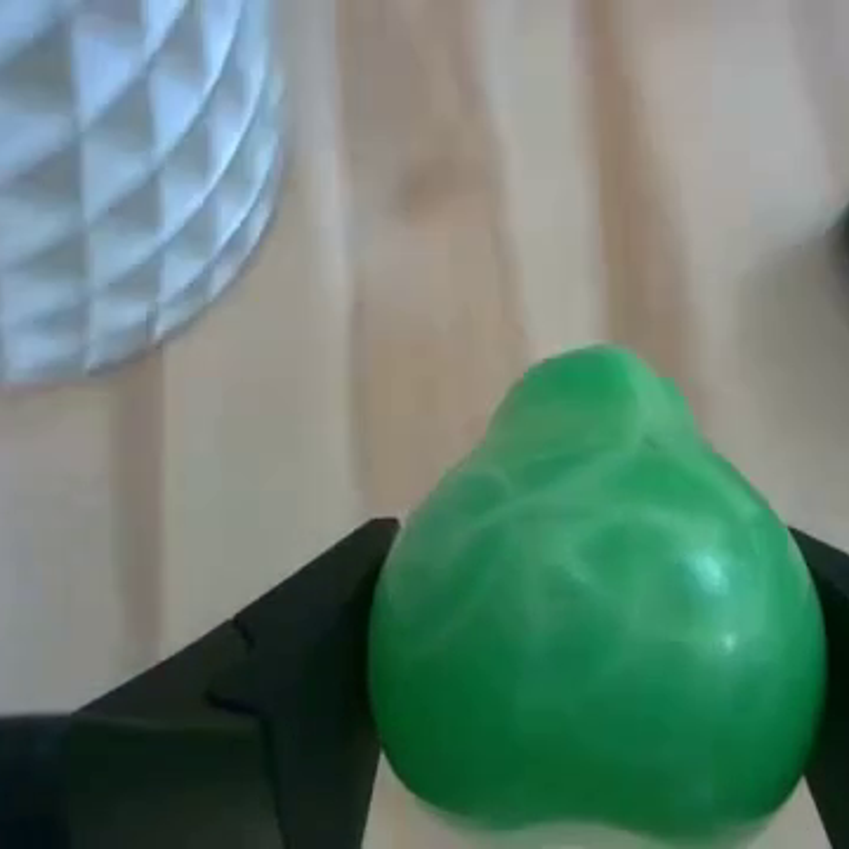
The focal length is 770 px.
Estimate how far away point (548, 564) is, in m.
0.071
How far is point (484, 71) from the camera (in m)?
0.215
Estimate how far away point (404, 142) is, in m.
0.206
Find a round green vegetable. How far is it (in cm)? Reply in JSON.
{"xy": [600, 668], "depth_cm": 6.9}
